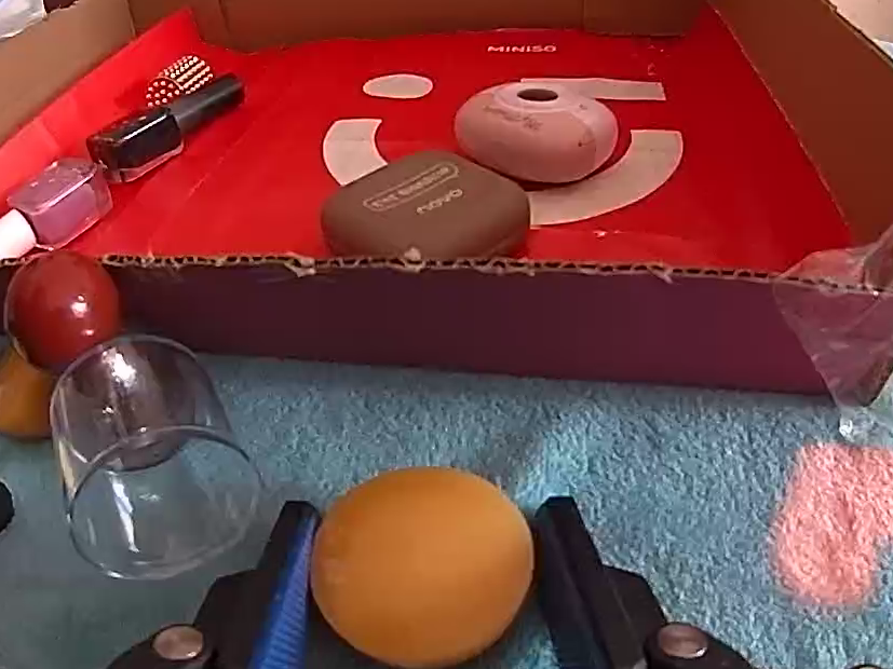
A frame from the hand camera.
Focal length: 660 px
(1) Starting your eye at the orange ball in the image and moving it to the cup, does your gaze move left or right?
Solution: left
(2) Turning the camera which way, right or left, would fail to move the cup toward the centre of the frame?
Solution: right
